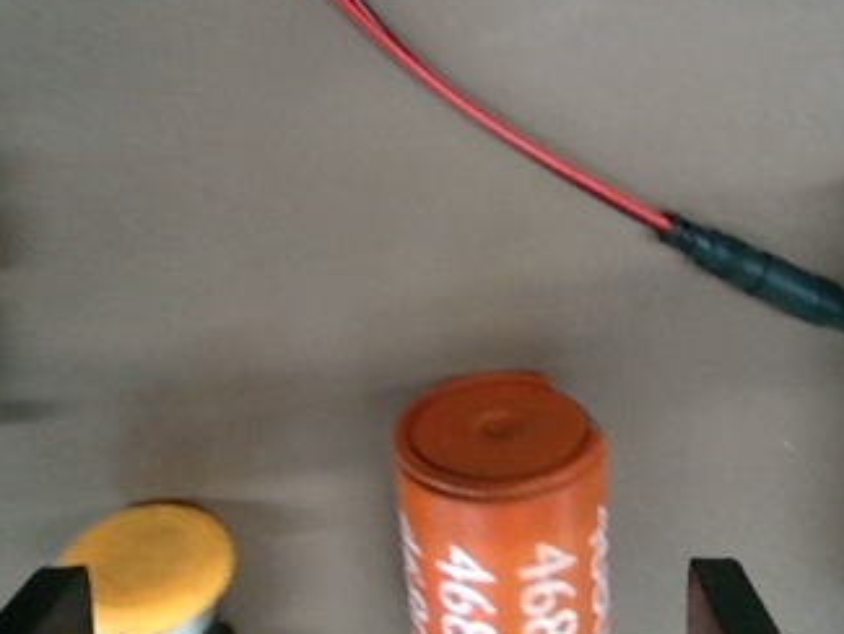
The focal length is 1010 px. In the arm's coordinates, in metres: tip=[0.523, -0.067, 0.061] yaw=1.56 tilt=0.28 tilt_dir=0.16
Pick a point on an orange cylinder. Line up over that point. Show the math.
Orange cylinder: at (499, 463)
Where the gripper would land: (399, 360)
Error right in the image ≈ 0.020 m
Error up in the image ≈ -0.005 m
Image right, in the arm's axes = (cos(yaw), sin(yaw)) = (cos(1.56), sin(1.56)) = (0.011, 1.000)
Image up, in the arm's axes = (-sin(yaw), cos(yaw)) = (-1.000, 0.011)
Move = error right × image right + error up × image up = 0.020 × (0.011, 1.000) + (-0.005) × (-1.000, 0.011) = (0.005, 0.020) m
New position = tip + move = (0.523, -0.067) + (0.005, 0.020) = (0.528, -0.047) m
Length of the move = √(0.005² + 0.020²) = 0.021 m
Lined up before moving (within 0.02 m)? 0.021 ≥ 0.02, so no
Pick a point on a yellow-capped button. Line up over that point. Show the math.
Yellow-capped button: at (159, 562)
Where the gripper would land: (399, 360)
Error right in the image ≈ -0.055 m
Error up in the image ≈ -0.037 m
Image right, in the arm's axes = (cos(yaw), sin(yaw)) = (cos(1.56), sin(1.56)) = (0.011, 1.000)
Image up, in the arm's axes = (-sin(yaw), cos(yaw)) = (-1.000, 0.011)
Move = error right × image right + error up × image up = -0.055 × (0.011, 1.000) + (-0.037) × (-1.000, 0.011) = (0.036, -0.055) m
New position = tip + move = (0.523, -0.067) + (0.036, -0.055) = (0.559, -0.122) m
Length of the move = √(0.036² + (-0.055)²) = 0.066 m
Lined up before moving (within 0.02 m)? 0.066 ≥ 0.02, so no
